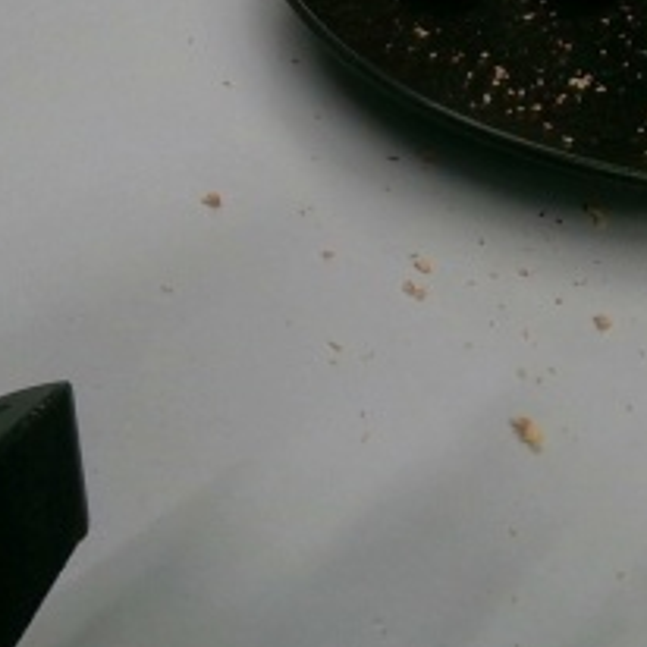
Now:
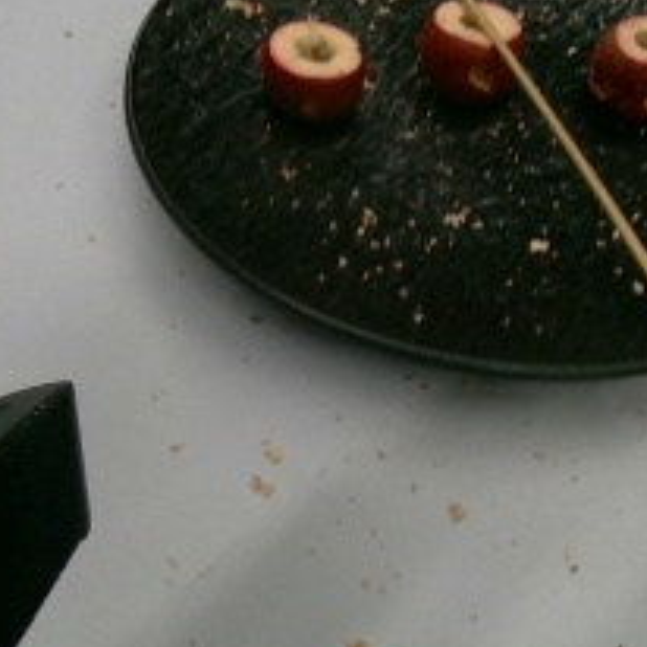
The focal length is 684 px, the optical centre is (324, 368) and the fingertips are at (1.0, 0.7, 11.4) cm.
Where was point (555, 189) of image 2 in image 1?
out of view
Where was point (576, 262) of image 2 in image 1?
out of view
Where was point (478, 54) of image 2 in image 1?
out of view
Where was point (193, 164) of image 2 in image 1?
[337, 11]
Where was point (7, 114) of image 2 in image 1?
out of view
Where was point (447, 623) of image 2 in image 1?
[604, 410]
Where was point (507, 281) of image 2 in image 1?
[638, 129]
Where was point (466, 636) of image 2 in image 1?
[623, 422]
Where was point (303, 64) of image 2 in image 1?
out of view
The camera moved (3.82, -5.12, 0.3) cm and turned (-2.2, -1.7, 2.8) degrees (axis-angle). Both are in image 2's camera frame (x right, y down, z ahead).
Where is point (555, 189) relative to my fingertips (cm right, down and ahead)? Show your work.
In image 1: out of view, so can't triangulate
Depth by eye ≈ 19.1 cm
Right of the camera = (x - centre x) × depth / focal length = (555 - 324) × 19.1 / 684 = 6.5 cm
Down from the camera = (y - centre y) × depth / focal length = (189 - 368) × 19.1 / 684 = -5.0 cm
Offset = (right, down, depth) - fingertips = (6.5, -5.0, 19.1) - (1.0, 0.7, 11.4) = (5.5, -5.7, 7.7) cm
Would the fingertips close on that exact spot? no
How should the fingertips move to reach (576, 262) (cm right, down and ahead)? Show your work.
In image 1: out of view, so can't triangulate
Depth by eye ≈ 17.4 cm
Right of the camera = (x - centre x) × depth / focal length = (576 - 324) × 17.4 / 684 = 6.4 cm
Down from the camera = (y - centre y) × depth / focal length = (262 - 368) × 17.4 / 684 = -2.7 cm
Offset = (right, down, depth) - fingertips = (6.4, -2.7, 17.4) - (1.0, 0.7, 11.4) = (5.4, -3.4, 6.0) cm
Would the fingertips close on that exact spot? no
